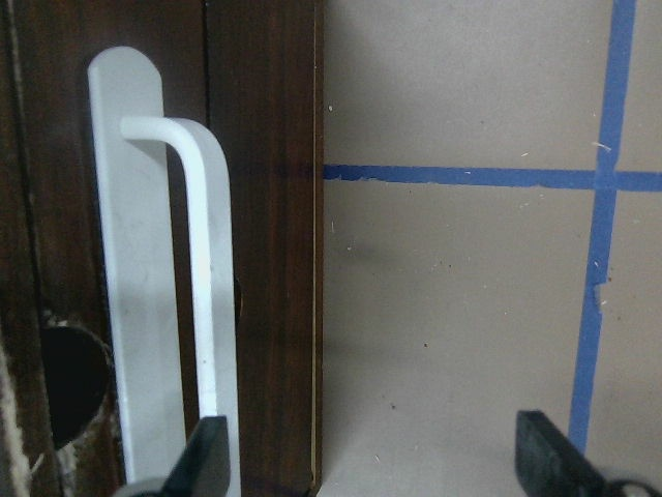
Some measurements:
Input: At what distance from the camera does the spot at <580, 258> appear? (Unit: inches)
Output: 10.1 inches
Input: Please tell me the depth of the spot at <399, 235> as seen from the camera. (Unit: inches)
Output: 11.6 inches
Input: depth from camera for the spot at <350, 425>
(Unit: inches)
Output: 13.1 inches
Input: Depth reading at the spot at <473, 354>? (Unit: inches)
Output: 11.4 inches
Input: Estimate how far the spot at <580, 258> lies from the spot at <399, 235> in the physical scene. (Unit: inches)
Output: 3.9 inches
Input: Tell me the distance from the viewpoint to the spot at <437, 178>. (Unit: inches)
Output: 11.0 inches
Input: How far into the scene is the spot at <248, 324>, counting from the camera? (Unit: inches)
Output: 9.4 inches
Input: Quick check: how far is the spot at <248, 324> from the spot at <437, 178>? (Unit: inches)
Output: 5.3 inches
